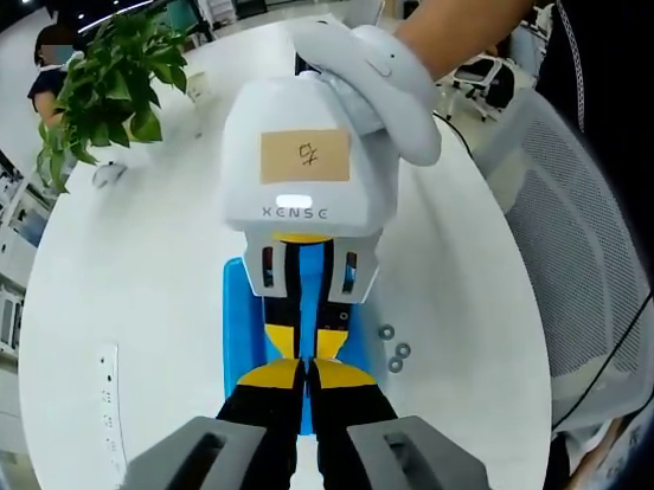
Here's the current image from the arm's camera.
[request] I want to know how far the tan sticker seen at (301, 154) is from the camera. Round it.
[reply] around 3 inches
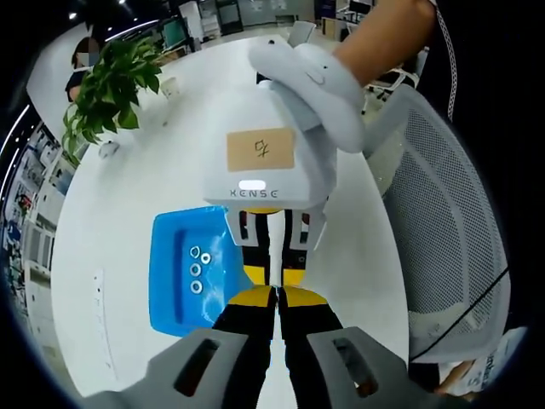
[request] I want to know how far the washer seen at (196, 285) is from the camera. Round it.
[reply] around 9 inches
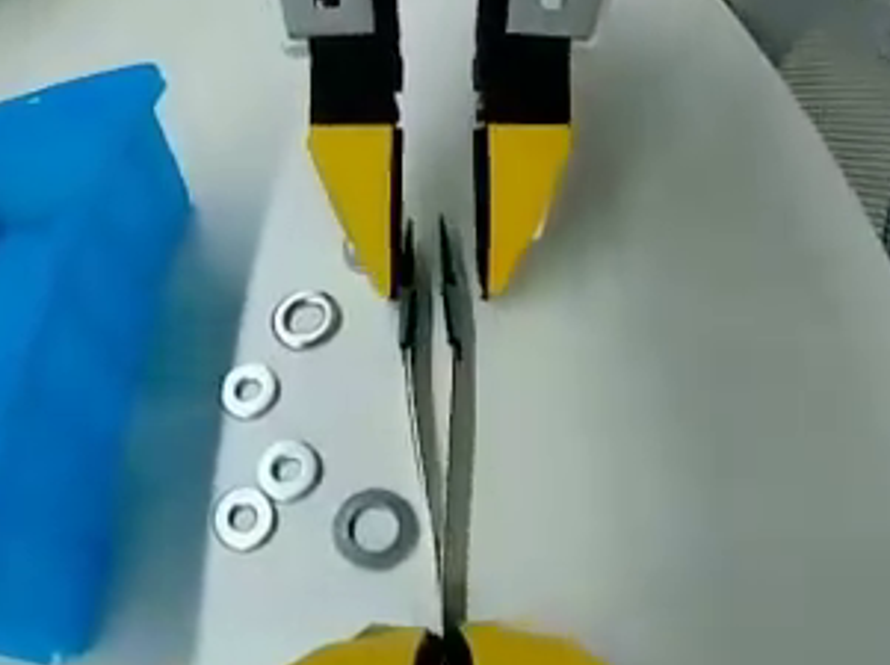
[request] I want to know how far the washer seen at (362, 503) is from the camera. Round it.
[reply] around 5 inches
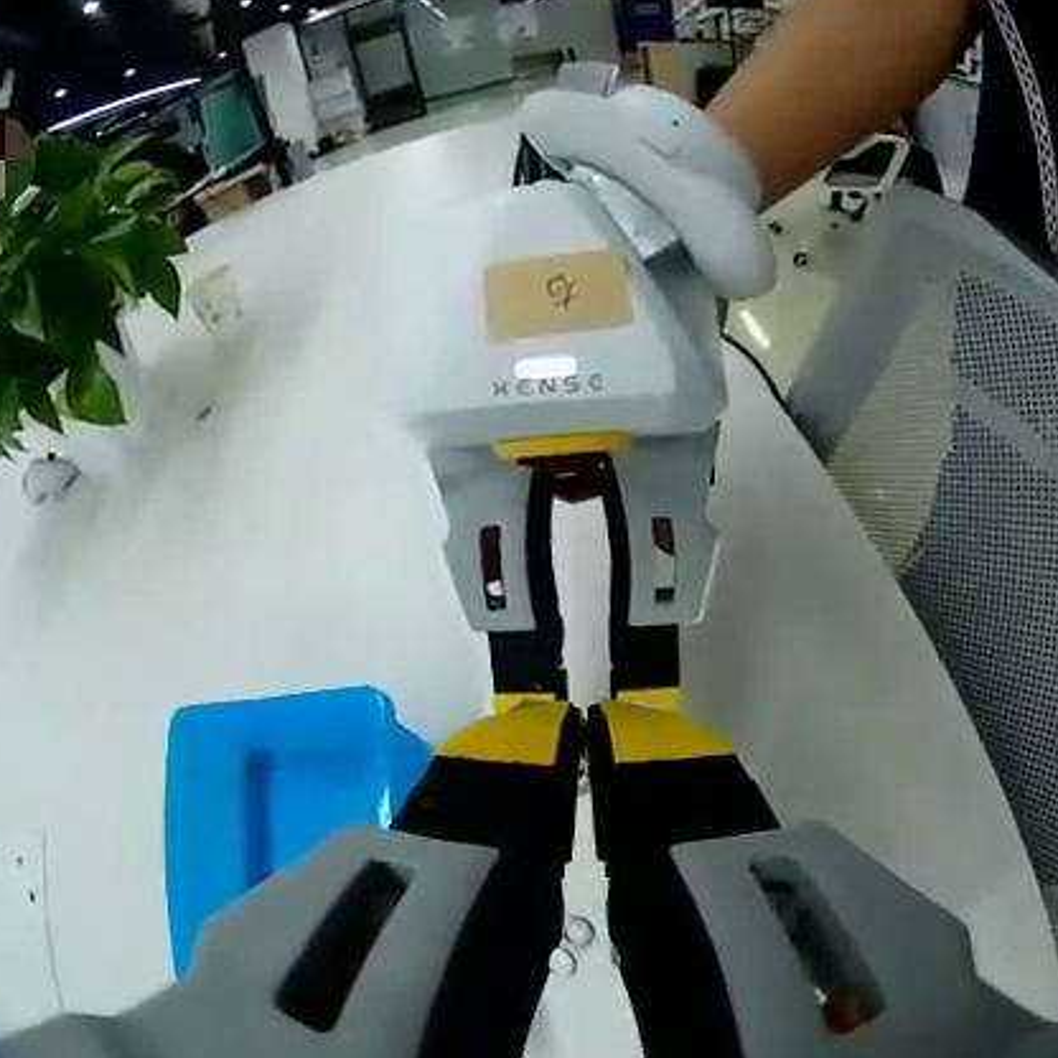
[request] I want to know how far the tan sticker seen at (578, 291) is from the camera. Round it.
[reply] around 4 inches
